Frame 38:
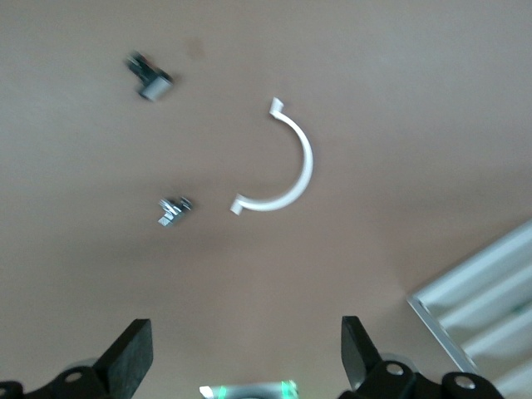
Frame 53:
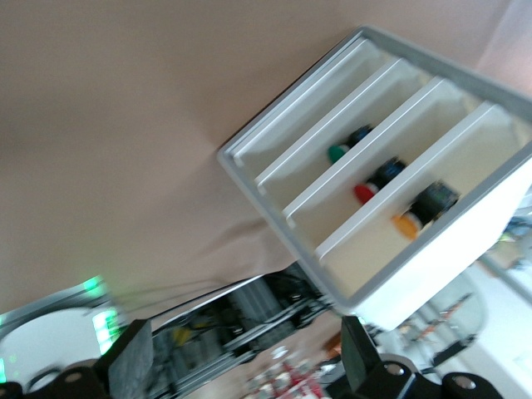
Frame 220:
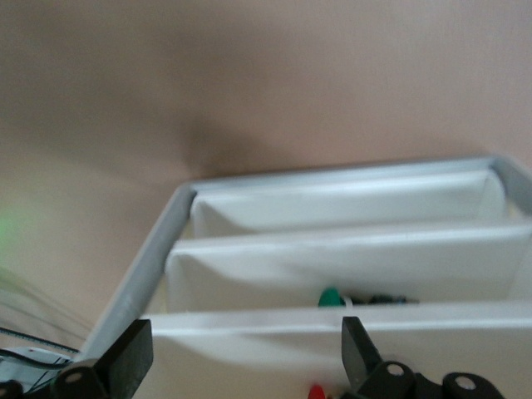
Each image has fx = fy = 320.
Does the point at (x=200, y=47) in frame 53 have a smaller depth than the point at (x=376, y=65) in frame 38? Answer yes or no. Yes
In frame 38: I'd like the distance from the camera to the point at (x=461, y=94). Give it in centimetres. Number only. 50.2
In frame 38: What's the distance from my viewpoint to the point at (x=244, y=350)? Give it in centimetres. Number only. 63.1
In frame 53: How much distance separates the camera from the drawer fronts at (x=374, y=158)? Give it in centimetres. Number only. 41.2
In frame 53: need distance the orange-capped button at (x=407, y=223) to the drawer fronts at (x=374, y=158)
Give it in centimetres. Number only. 9.1
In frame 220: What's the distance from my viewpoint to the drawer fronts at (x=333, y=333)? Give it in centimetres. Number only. 16.9
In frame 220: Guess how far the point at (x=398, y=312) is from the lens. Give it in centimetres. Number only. 16.6
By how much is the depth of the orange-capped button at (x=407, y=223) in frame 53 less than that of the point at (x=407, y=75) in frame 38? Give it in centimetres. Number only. 9.6
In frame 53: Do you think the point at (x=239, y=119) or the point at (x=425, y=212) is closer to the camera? point at (x=425, y=212)
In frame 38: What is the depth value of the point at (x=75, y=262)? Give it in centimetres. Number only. 58.1
